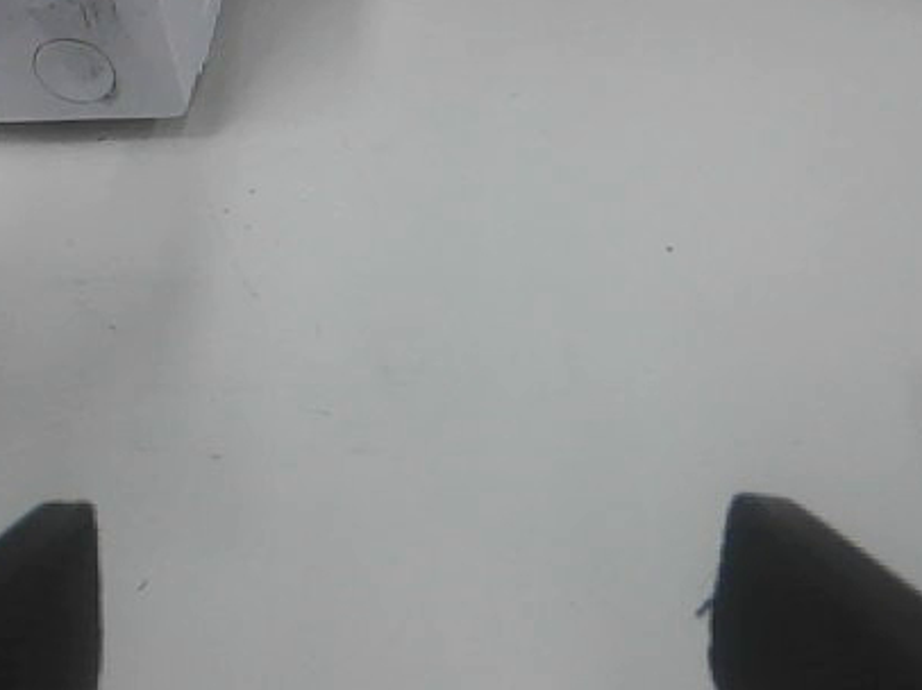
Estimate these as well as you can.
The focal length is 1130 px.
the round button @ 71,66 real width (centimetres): 3.6
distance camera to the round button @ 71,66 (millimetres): 512
